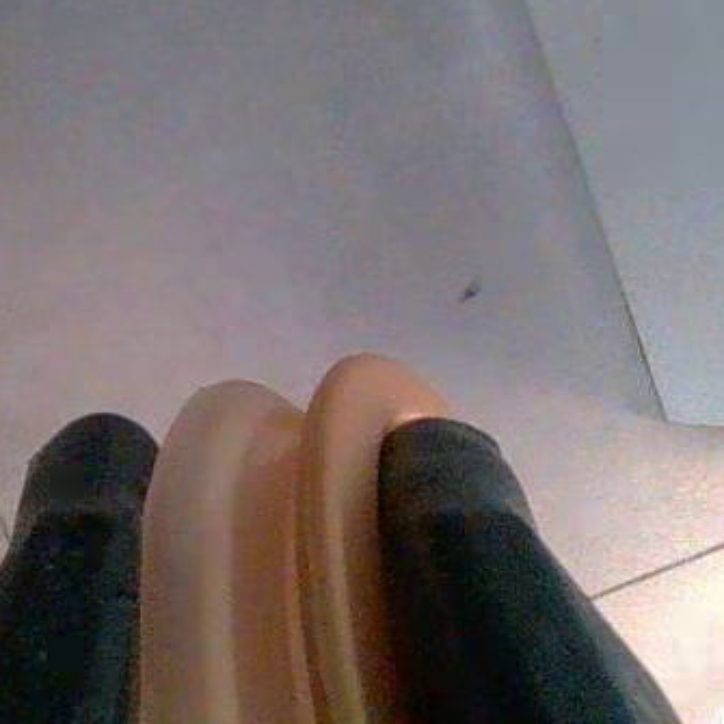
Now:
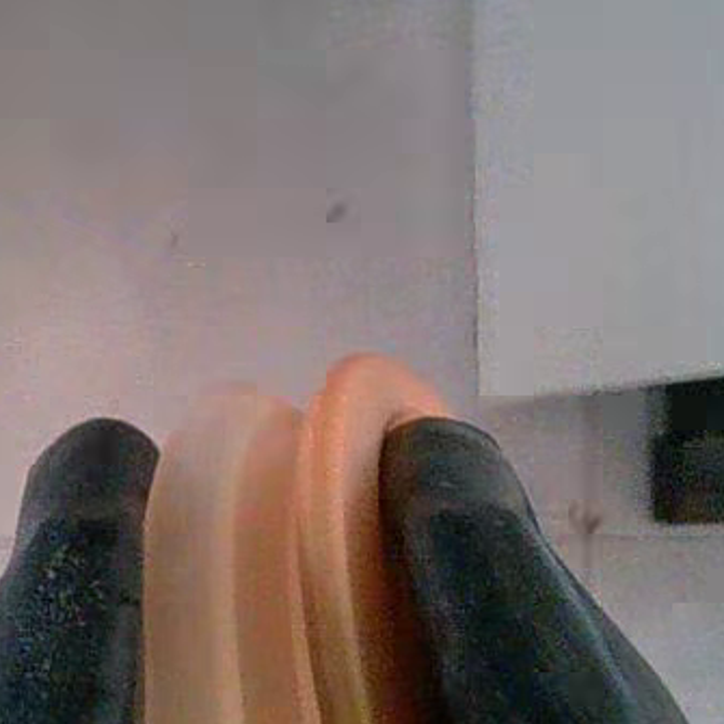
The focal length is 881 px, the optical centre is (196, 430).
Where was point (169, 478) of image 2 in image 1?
moved
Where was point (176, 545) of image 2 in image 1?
moved
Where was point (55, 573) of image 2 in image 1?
on the gripper
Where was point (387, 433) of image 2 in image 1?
on the gripper
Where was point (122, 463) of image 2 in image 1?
on the gripper
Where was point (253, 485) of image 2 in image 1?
moved
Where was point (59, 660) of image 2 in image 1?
on the gripper
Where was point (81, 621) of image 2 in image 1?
on the gripper
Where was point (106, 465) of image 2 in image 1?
on the gripper
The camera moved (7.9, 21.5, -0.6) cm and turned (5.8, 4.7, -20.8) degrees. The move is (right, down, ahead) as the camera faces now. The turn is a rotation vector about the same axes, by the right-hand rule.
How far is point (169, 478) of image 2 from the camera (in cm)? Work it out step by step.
Match in image 1: it moved, so can't triangulate
Depth ~ 9.1 cm
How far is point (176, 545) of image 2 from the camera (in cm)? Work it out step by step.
Match in image 1: it moved, so can't triangulate
Depth ~ 8.2 cm
